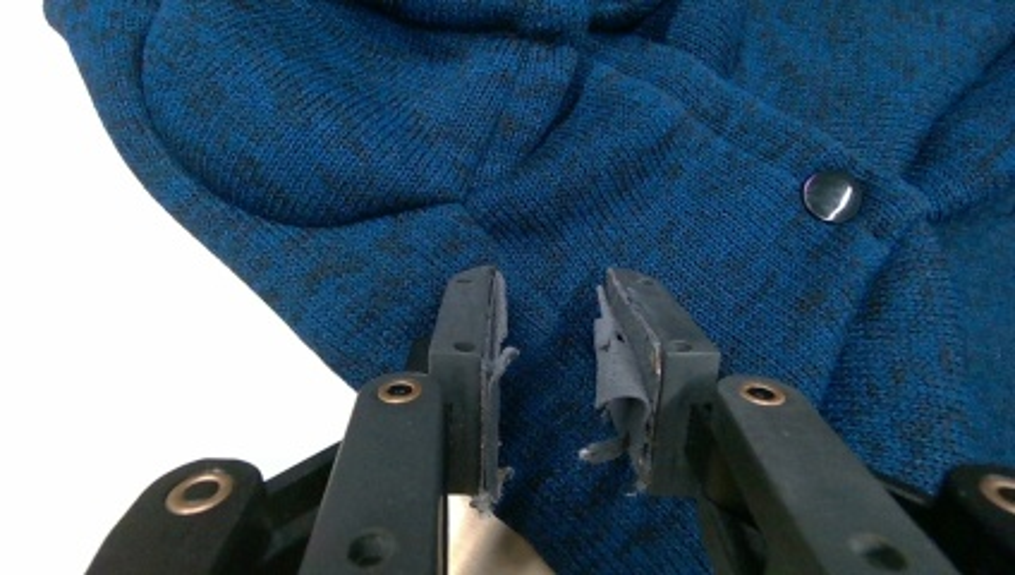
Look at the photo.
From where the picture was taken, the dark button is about 0.10 meters away.
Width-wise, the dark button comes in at 0.01 meters.
